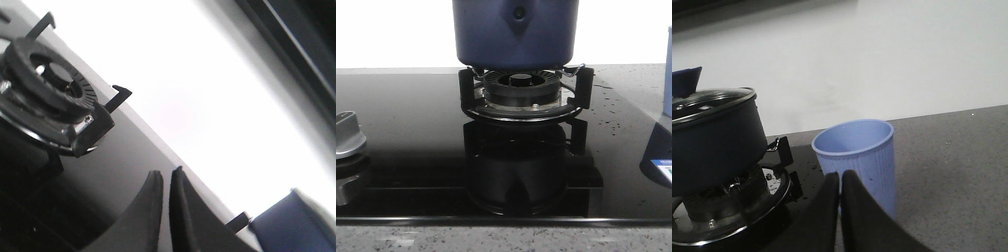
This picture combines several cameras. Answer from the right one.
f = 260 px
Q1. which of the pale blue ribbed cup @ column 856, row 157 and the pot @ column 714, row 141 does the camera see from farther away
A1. The pot.

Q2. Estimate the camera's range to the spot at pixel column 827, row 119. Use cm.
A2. Roughly 62.8 centimetres.

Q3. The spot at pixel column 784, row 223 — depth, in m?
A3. Roughly 0.308 metres.

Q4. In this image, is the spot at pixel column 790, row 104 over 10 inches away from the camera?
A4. Yes.

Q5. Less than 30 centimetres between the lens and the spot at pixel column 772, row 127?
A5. No.

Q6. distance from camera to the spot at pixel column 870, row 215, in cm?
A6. Roughly 7.7 centimetres.

